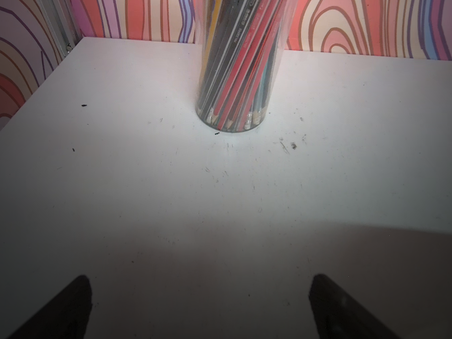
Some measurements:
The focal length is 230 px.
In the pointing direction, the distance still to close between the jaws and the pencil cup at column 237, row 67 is 0.150 m.
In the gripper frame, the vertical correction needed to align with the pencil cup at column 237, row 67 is 0.067 m up.
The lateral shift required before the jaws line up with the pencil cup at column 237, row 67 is 0.033 m to the right.
